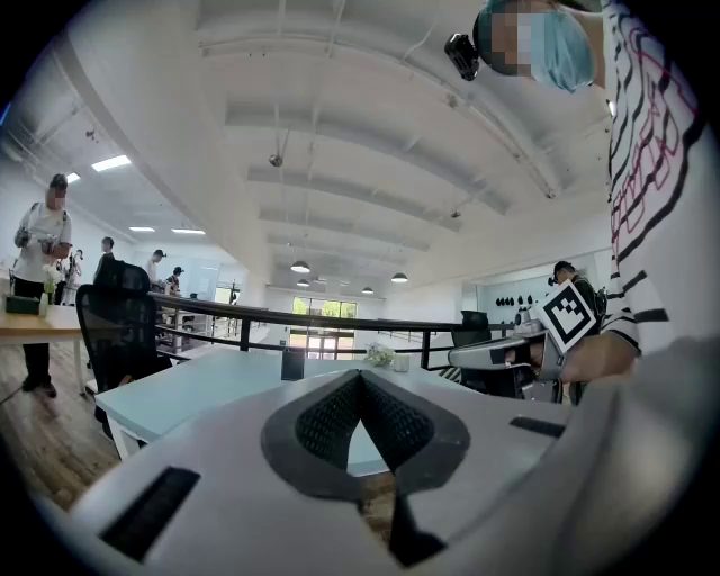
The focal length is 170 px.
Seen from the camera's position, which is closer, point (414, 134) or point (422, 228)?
point (414, 134)

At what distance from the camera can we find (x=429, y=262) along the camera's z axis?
5906mm

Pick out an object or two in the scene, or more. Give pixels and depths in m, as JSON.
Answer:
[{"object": "pen holder", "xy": [294, 363], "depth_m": 0.639}]

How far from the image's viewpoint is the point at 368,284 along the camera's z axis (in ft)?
23.694

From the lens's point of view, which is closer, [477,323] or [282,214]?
[477,323]

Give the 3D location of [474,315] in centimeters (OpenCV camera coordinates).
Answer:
(107.0, 25.8, 139.3)

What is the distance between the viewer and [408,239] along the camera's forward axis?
18.701 feet

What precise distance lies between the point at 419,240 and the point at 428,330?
4946mm

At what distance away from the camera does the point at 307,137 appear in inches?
88.48

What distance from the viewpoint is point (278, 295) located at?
20.828 ft

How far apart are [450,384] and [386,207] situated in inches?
161.70

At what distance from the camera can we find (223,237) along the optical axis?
2.968 meters

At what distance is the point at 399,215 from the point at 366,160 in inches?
78.13

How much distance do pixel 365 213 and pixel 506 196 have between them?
361.6cm

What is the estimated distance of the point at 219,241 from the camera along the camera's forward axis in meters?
2.875

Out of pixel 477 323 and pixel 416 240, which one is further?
pixel 416 240

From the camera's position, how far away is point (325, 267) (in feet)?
23.231

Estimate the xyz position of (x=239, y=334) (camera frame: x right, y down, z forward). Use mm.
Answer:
(-3674, 1439, 4495)
